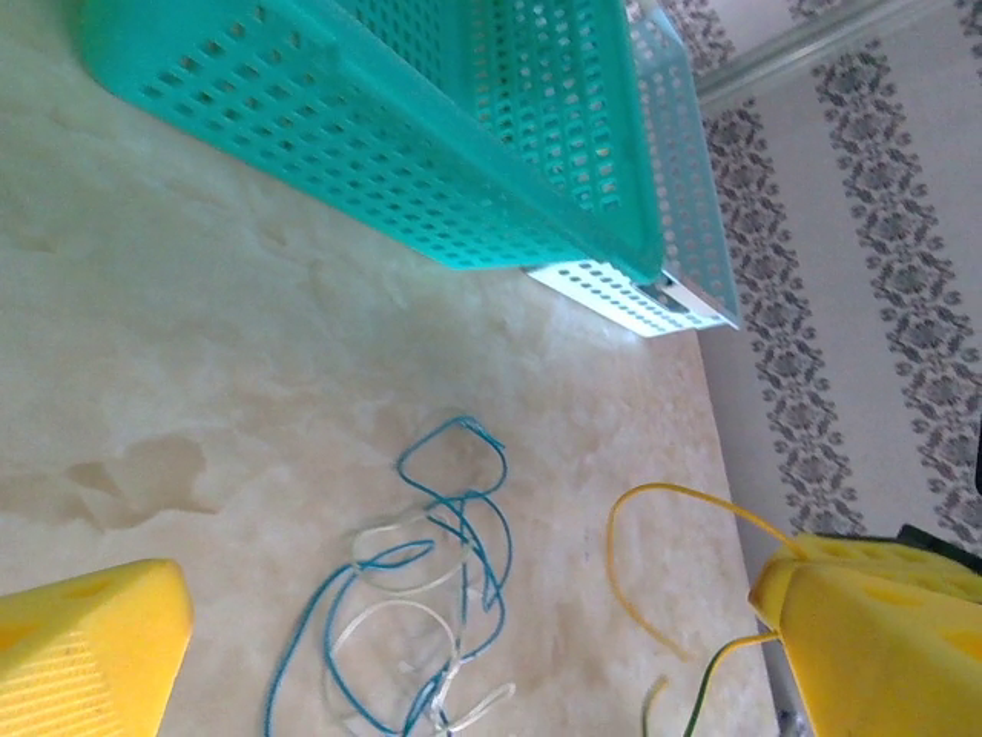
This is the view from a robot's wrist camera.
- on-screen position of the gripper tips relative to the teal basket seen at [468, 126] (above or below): below
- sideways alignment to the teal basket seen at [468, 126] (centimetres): left by 0.5
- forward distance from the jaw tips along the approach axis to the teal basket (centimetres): 12.4
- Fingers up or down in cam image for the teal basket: up
